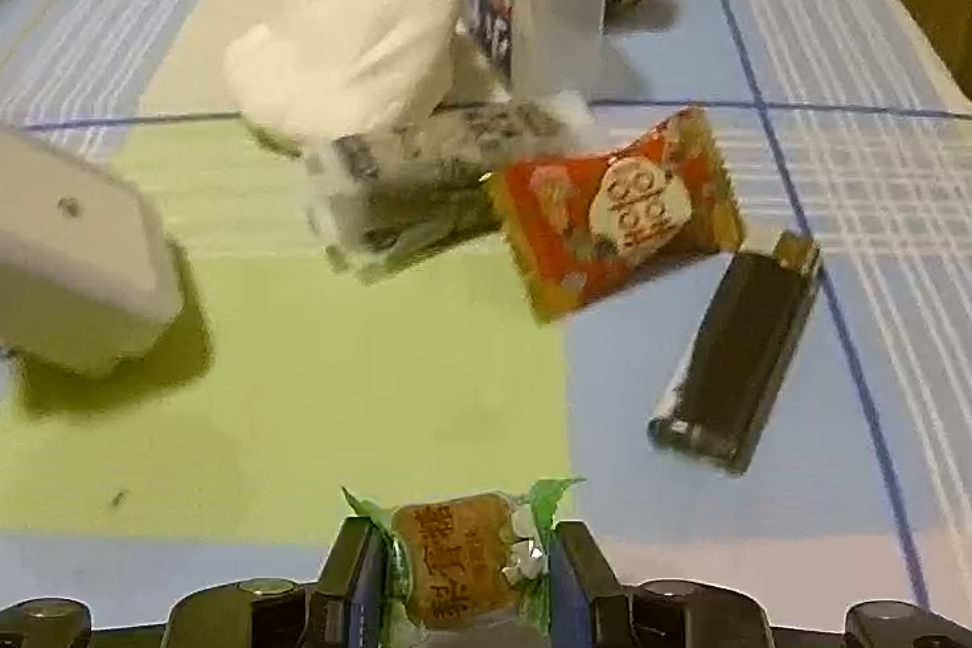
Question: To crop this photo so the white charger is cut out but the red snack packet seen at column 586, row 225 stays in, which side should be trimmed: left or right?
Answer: left

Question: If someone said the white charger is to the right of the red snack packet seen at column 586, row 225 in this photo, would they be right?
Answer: no

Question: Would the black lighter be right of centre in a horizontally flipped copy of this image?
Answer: no

